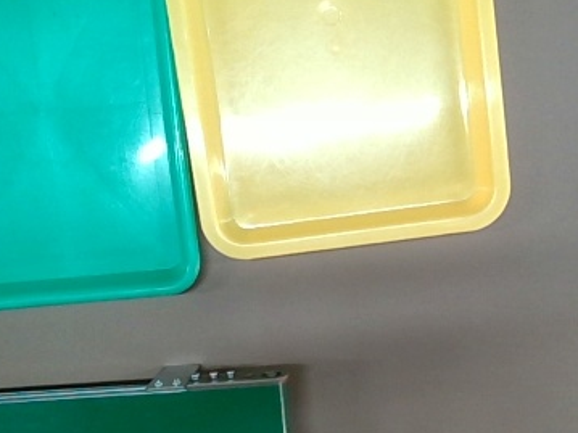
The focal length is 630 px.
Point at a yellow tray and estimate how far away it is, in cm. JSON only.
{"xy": [330, 4], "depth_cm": 53.2}
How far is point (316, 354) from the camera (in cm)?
57.2
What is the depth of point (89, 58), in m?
0.536
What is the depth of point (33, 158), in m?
0.546
